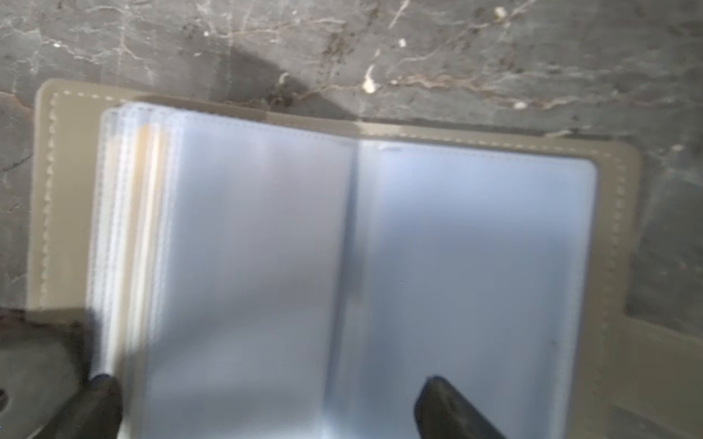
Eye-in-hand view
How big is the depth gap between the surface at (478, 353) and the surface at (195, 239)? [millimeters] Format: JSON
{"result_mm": 30}

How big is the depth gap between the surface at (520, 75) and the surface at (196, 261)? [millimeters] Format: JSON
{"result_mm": 26}

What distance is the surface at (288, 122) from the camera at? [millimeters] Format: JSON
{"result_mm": 122}

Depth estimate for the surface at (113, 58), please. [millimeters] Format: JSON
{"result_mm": 125}

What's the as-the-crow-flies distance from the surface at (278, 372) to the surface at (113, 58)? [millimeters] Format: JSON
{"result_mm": 120}

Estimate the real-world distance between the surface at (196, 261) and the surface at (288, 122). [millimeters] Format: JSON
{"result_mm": 54}

